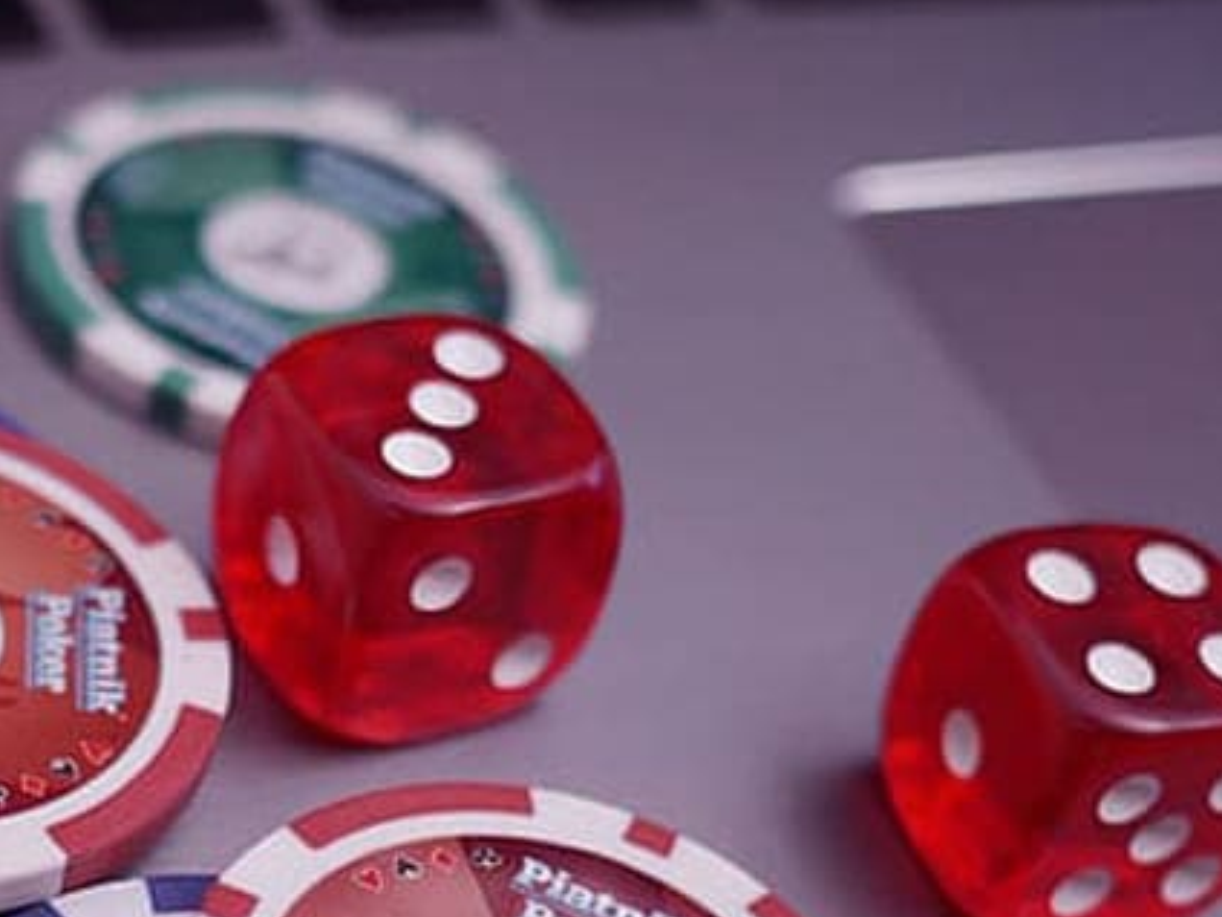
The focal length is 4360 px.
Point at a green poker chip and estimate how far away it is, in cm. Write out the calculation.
Pixel: (266, 235)
Edge pixels: (10, 243), (557, 229)
Apparent size = sqrt((557 - 10)**2 + (243 - 229)**2) = 547 px
Real size ~ 3.6 cm
Distance = focal length * real size / apparent size = 4360 * 3.6 / 547 = 28.7 cm
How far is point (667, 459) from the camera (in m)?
0.280
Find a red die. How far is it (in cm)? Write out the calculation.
Pixel: (410, 526)
Edge pixels: (367, 742), (456, 318)
Apparent size = sqrt((456 - 367)**2 + (742 - 318)**2) = 433 px
Real size ~ 2.5 cm
Distance = focal length * real size / apparent size = 4360 * 2.5 / 433 = 25.2 cm
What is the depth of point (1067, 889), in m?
0.249
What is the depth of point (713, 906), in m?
0.247
